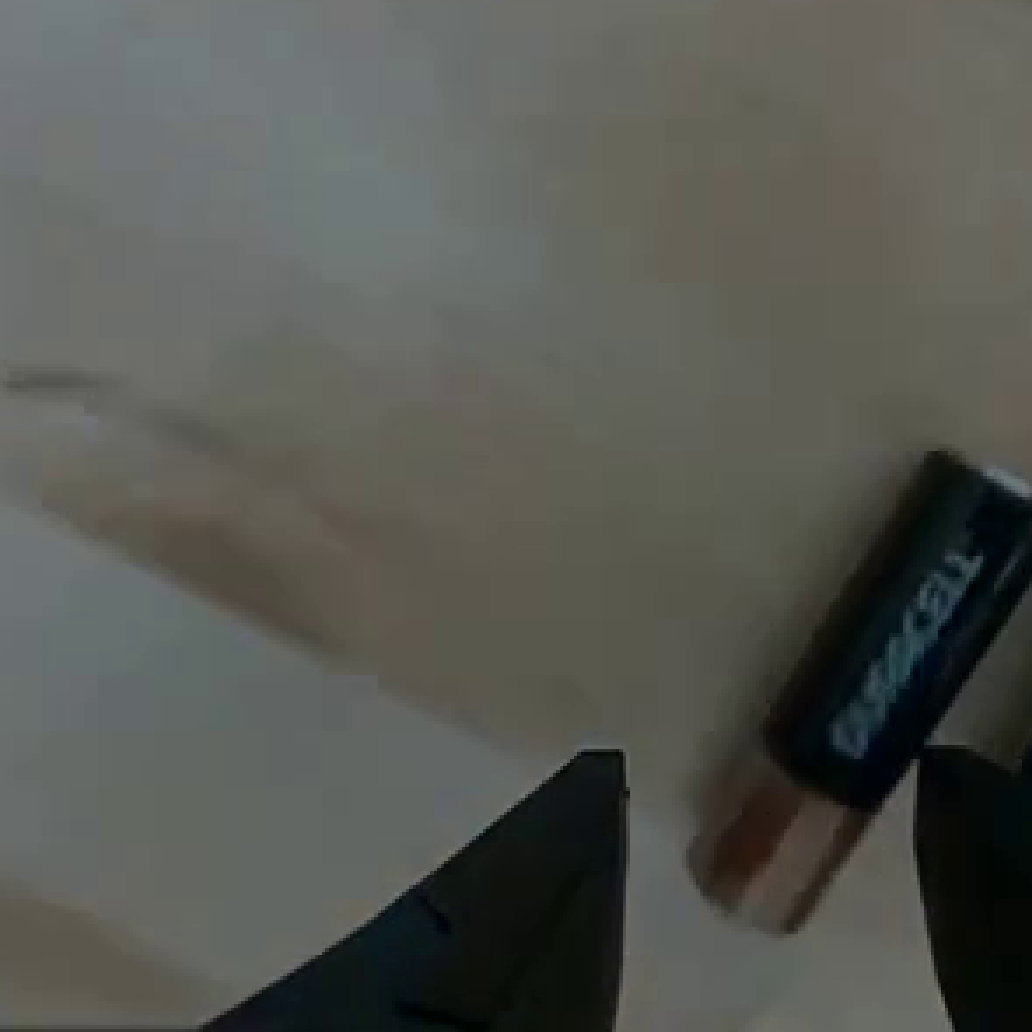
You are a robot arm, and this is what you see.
Operator: Find the true width of the small battery located at (932, 592).
A. 1.2 inches
B. 0.5 inches
Robot: B.
Operator: Actual length of the small battery located at (932, 592), please.
A. 2.0 inches
B. 3.4 inches
Robot: A.
